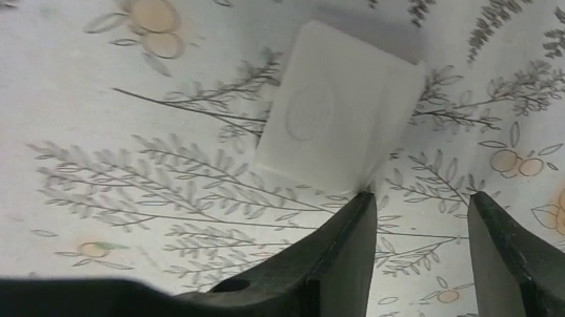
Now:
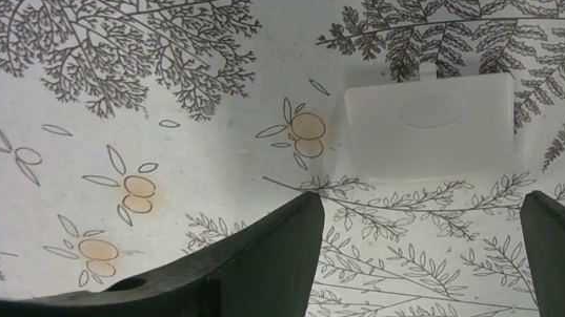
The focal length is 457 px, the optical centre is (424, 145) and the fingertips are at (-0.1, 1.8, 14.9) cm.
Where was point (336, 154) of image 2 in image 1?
[199, 51]
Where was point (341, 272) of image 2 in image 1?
[246, 206]
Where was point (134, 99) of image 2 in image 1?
out of view
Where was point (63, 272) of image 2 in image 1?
out of view
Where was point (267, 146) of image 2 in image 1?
[107, 44]
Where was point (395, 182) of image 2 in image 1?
[284, 87]
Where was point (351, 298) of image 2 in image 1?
[266, 237]
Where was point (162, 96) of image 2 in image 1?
out of view
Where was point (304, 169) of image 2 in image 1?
[165, 75]
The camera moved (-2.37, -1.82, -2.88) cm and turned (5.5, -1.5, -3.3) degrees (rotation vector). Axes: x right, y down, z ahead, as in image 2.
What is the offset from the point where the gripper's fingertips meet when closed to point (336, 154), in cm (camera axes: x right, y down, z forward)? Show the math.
In image 1: (199, 51)
Lens distortion: small
Corrected for the turn = (199, 51) rotated by (-5.5, 1.5, 3.3) degrees = (221, 85)
Disparity in x = 221 - 336 = -115 px
Pixels from centre = 221 - 424 = -203 px
Depth = (focal length × move right - pixels from centre × move ahead) / disparity = (457 × (-2.37) - (-203) × (-2.88)) / (-115) = (-1083.09 - 584.64) / (-115) = -1667.73 / (-115) = 14.5 cm
Right of the camera = (x - centre x) × depth / focal length = (336 - 424) × 14.5 / 457 = -2.8 cm
Down from the camera = (y - centre y) × depth / focal length = (154 - 145) × 14.5 / 457 = 0.3 cm
From the fingertips = (right, down, depth) - fingertips = (-2.8, 0.3, 14.5) - (-0.1, 1.8, 14.9) = (-2.7, -1.5, -0.4) cm
Is that point where the fingertips would close? maybe
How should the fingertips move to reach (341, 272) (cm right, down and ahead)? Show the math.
In image 1: (246, 206)
Lens distortion: small
Corrected for the turn = (246, 206) rotated by (-5.5, 1.5, 3.3) degrees = (252, 240)
Disparity in x = 252 - 341 = -89 px
Pixels from centre = 252 - 424 = -172 px
Depth = (focal length × move right - pixels from centre × move ahead) / disparity = (457 × (-2.37) - (-172) × (-2.88)) / (-89) = (-1083.09 - 495.36) / (-89) = -1578.45 / (-89) = 17.7 cm
Right of the camera = (x - centre x) × depth / focal length = (341 - 424) × 17.7 / 457 = -3.2 cm
Down from the camera = (y - centre y) × depth / focal length = (272 - 145) × 17.7 / 457 = 4.9 cm
From the fingertips = (right, down, depth) - fingertips = (-3.2, 4.9, 17.7) - (-0.1, 1.8, 14.9) = (-3.1, 3.1, 2.8) cm
Is that point where the fingertips would close? no
